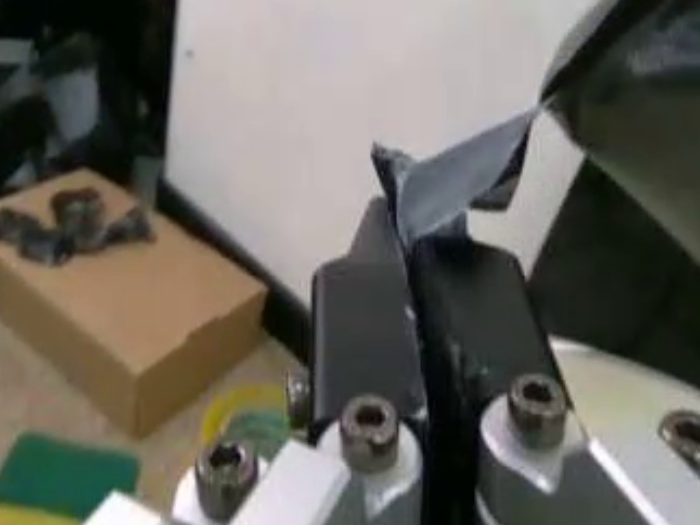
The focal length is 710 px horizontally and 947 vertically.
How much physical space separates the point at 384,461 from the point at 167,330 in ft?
2.085

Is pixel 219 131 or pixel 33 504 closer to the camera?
pixel 33 504

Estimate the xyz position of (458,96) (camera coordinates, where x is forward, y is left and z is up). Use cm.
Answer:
(61.5, -9.3, 10.8)

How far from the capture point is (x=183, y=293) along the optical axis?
0.746 m

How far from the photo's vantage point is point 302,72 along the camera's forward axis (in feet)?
2.444

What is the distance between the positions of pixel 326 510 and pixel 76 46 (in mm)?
915

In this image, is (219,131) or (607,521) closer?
(607,521)

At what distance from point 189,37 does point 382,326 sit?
82.2cm

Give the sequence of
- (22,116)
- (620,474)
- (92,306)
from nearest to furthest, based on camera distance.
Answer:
1. (620,474)
2. (92,306)
3. (22,116)

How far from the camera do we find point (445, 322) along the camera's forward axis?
4.30 inches

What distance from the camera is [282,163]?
78.4 cm

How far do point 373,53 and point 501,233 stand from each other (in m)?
0.184

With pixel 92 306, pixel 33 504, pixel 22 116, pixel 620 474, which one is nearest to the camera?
pixel 620 474

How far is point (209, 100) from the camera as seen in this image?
863 mm

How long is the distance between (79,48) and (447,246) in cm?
87.3

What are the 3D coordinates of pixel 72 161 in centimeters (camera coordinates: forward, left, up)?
(90.7, 36.4, 9.9)

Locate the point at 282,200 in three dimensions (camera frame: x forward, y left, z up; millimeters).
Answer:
(792, 77, 52)

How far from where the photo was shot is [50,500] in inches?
21.75

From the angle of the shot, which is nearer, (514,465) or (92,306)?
(514,465)

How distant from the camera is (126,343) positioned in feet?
2.193

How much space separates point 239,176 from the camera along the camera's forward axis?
33.10 inches

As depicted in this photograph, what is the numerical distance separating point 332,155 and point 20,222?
0.353 m

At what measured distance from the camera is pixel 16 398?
2.165 feet
